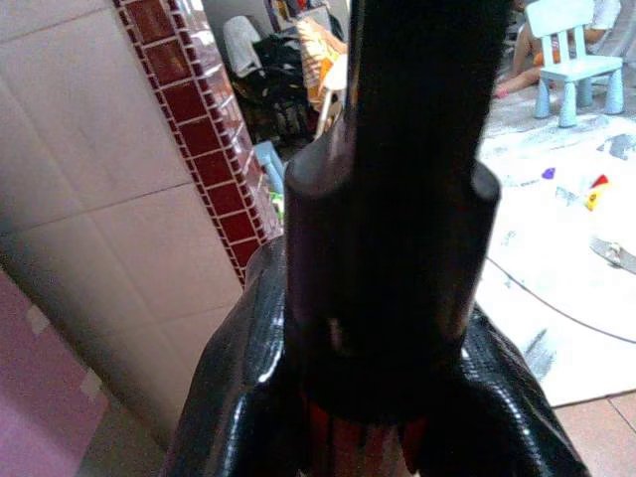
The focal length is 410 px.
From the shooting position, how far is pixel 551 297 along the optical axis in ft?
3.768

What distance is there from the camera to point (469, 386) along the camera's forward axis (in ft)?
0.194

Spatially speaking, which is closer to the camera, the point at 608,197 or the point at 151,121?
the point at 151,121

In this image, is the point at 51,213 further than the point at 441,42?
Yes

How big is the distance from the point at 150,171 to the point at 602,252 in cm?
126.6

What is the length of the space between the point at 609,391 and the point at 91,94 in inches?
45.45

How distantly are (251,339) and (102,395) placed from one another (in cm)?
74.9

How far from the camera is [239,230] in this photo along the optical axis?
2.125 feet

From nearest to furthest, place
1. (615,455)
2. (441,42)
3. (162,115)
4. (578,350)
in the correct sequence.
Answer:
(441,42) → (162,115) → (615,455) → (578,350)

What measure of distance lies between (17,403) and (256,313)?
62.1cm

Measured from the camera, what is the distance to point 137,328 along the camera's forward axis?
760 mm

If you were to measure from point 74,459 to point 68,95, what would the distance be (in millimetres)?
509

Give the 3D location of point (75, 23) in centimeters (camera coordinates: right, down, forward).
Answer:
(-31.2, -27.3, 51.3)

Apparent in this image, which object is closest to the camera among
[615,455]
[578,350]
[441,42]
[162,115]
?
[441,42]

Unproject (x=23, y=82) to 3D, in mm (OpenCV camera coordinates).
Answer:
(-402, -210, 547)

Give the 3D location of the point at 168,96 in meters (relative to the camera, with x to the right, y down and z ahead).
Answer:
(-0.206, -0.192, 0.549)

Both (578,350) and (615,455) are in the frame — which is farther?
(578,350)

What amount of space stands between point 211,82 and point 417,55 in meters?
0.574

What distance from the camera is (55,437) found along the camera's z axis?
553 mm

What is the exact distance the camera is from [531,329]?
42.50 inches

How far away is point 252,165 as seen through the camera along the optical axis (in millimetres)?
692

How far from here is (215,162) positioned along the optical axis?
59.2 cm

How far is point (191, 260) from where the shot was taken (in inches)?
26.88
